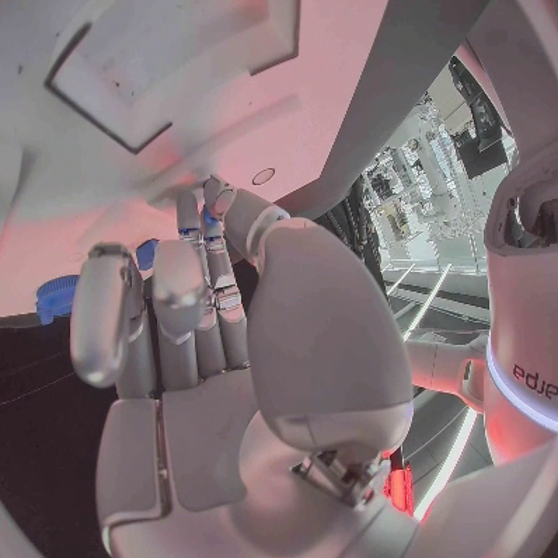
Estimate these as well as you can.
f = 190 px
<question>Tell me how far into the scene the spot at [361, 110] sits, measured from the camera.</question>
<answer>around 0.132 m</answer>
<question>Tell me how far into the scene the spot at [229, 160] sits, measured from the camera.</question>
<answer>around 0.109 m</answer>
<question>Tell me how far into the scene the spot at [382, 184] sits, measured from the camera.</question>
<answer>around 3.075 m</answer>
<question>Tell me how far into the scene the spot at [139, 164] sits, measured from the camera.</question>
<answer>around 0.070 m</answer>
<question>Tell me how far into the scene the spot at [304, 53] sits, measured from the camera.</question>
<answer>around 0.063 m</answer>
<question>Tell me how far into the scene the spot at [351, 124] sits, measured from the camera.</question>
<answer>around 0.149 m</answer>
